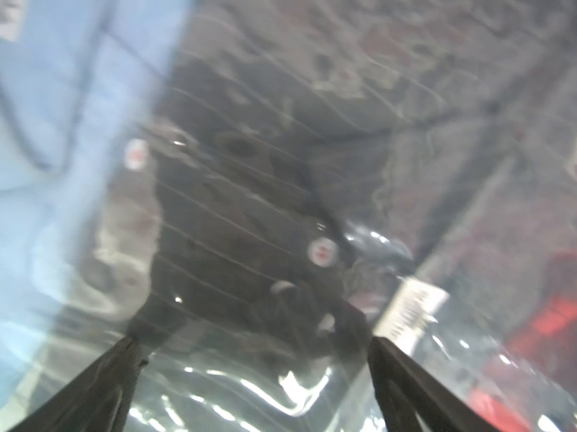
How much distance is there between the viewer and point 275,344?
4.14 inches

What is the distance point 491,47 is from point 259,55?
0.096 meters

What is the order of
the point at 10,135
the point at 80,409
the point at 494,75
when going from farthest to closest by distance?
the point at 494,75 > the point at 10,135 > the point at 80,409

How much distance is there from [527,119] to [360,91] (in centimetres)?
7.4

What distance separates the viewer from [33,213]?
84 millimetres

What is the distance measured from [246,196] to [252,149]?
1.8 centimetres

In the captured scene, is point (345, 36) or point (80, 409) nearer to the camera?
point (80, 409)

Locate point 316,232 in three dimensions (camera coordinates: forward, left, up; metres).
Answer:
(0.104, -0.011, -0.006)

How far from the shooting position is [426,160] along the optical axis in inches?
4.17

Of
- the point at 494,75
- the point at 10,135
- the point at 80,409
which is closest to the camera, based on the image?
the point at 80,409

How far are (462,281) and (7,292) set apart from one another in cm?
19.1

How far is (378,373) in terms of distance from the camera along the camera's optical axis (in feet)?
0.322

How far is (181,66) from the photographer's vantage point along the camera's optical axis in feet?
0.285

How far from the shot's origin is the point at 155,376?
0.324 feet

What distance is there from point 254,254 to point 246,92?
0.196 ft

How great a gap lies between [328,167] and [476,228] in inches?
2.76

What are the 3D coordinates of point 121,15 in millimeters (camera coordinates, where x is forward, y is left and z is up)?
(84, 63, 71)

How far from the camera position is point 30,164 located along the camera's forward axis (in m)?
0.082

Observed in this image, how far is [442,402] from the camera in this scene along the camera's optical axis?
68 millimetres

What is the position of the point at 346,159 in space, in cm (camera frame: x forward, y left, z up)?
(9.8, -2.2, 2.1)

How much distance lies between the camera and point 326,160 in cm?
9.7

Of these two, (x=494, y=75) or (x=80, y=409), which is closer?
(x=80, y=409)

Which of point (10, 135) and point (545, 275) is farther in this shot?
point (545, 275)
